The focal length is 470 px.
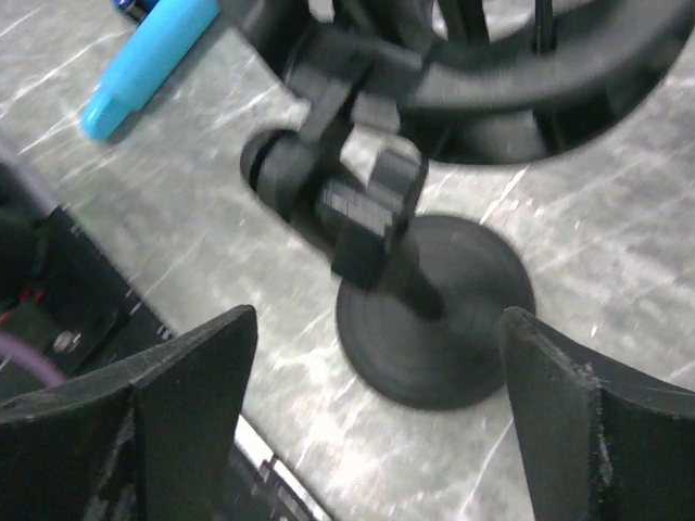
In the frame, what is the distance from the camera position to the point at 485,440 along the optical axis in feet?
0.774

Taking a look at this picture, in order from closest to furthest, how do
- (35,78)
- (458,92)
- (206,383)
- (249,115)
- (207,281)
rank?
1. (458,92)
2. (206,383)
3. (207,281)
4. (249,115)
5. (35,78)

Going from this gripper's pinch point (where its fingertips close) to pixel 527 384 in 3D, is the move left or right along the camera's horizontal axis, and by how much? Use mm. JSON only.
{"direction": "right", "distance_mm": 36}

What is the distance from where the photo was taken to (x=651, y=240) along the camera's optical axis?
23.3 cm

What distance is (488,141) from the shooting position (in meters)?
0.092

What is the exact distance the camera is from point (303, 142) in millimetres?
92

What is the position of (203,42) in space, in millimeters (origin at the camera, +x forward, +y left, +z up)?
(374, 110, 168)

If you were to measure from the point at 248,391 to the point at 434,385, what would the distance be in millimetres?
114

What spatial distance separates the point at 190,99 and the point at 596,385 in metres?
0.356

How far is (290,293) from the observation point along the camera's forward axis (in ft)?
0.964

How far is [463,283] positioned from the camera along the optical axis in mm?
248

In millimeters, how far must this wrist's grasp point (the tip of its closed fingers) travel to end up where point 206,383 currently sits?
55

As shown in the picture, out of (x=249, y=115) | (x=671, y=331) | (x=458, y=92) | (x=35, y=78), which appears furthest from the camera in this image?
(x=35, y=78)

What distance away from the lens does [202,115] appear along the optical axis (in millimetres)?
355

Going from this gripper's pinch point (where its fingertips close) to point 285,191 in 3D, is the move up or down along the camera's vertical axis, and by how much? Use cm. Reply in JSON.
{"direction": "up", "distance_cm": 3.1}

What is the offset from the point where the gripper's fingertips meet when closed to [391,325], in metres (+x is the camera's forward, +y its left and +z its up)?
(0.107, -0.014, -0.017)

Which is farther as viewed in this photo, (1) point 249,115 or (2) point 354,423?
(1) point 249,115

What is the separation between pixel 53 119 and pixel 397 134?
1.335 feet

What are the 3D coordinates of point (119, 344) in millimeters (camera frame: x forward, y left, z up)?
(322, 147, -55)

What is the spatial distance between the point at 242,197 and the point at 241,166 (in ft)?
0.776

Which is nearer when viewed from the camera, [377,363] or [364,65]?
[364,65]

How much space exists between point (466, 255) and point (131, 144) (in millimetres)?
267

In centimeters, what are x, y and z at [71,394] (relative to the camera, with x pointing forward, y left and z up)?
(8.4, 4.6, -2.3)

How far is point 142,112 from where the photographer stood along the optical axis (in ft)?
1.231

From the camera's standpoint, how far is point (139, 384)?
0.089 meters

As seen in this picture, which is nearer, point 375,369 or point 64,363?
point 375,369

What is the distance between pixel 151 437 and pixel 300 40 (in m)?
0.085
